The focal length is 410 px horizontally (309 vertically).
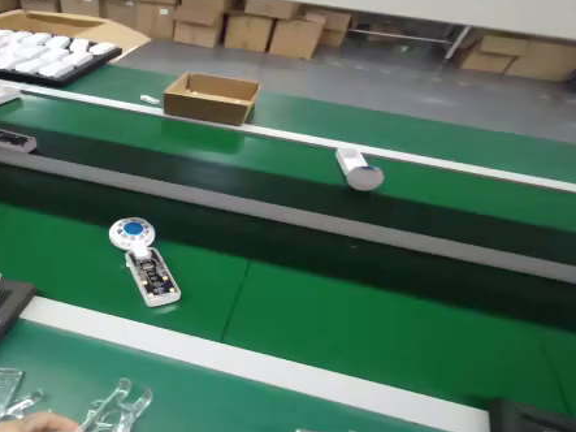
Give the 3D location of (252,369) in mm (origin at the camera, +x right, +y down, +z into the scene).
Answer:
(-42, 233, 463)

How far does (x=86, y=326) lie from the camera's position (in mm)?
446

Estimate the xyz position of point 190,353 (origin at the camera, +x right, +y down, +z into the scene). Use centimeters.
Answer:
(-11.2, 21.1, 45.2)

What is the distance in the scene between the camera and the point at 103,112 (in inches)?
37.81

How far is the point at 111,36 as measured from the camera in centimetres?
141.8

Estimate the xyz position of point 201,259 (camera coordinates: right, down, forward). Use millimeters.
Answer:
(-130, 86, 596)

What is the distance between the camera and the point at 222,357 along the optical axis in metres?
0.465

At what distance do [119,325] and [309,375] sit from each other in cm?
23.5

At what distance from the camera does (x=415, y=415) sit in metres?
0.478

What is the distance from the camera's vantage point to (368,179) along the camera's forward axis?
82.5 cm

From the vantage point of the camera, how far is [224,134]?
1026 millimetres

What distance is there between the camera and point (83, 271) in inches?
20.93

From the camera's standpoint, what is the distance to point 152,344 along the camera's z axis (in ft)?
1.469
